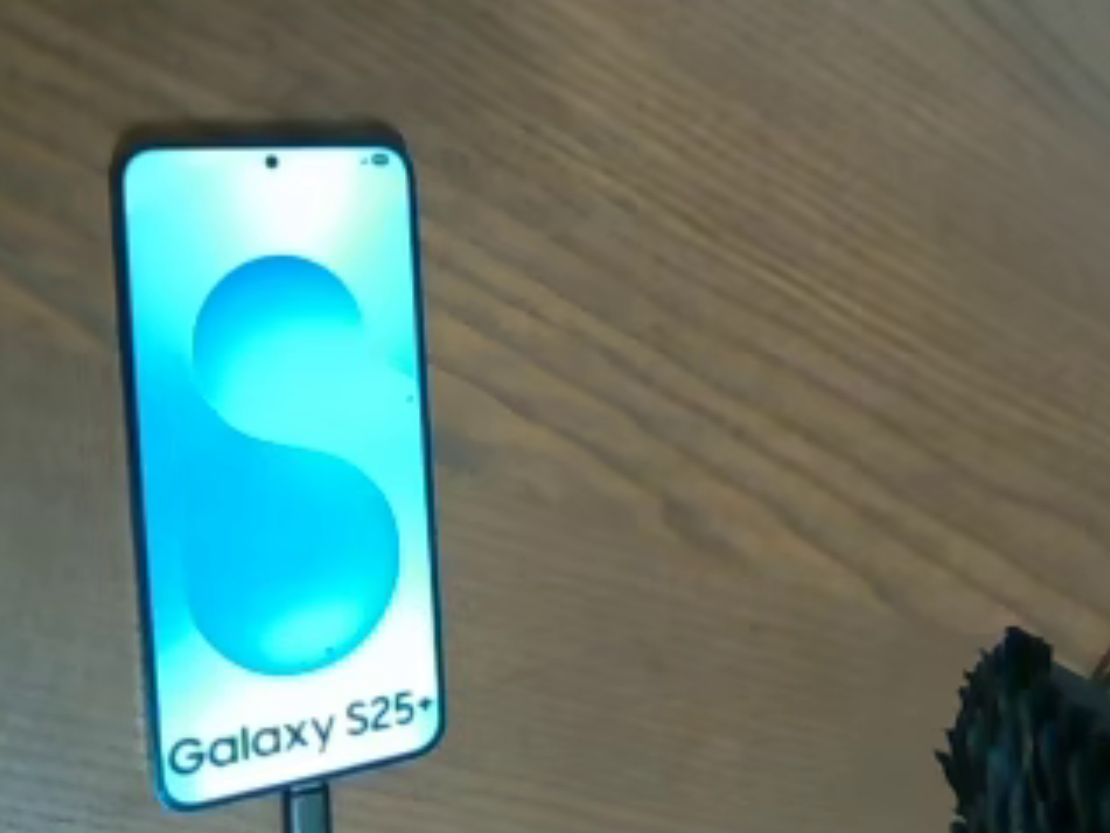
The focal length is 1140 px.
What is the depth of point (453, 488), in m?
0.305
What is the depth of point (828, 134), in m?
0.363
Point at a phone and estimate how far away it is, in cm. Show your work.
Location: (267, 236)
Edge pixels: (259, 132), (298, 782)
Size in the image = sqrt((298 - 259)^2 + (782 - 132)^2) = 651 px
Real size ≈ 15.8 cm
Distance from the camera = focal length * real size / size in the image = 1140 * 15.8 / 651 = 27.7 cm
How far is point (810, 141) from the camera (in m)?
0.360
